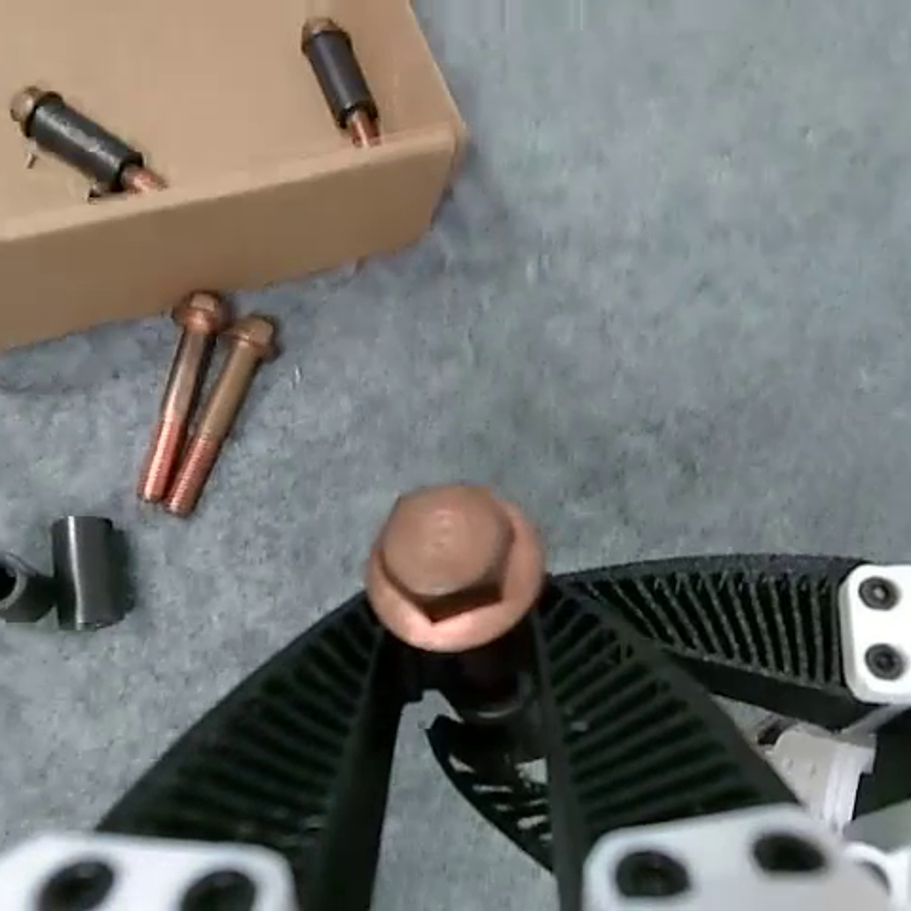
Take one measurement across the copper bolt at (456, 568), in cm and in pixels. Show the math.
Real span ≈ 2.2 cm
Endpoints: (411, 644), (499, 497)
Span in the image = √((499 - 411)² + (644 - 497)²) = 171 px
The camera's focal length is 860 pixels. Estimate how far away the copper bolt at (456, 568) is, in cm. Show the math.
Depth = focal length · real span / span in the image = 860 · 2.2 / 171 = 11.1 cm
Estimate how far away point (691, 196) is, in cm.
39.1
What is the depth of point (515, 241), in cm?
36.2
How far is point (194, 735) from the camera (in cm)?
9.3
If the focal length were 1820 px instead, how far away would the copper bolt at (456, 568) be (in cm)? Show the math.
Depth = focal length · real span / span in the image = 1820 · 2.2 / 171 = 23.4 cm
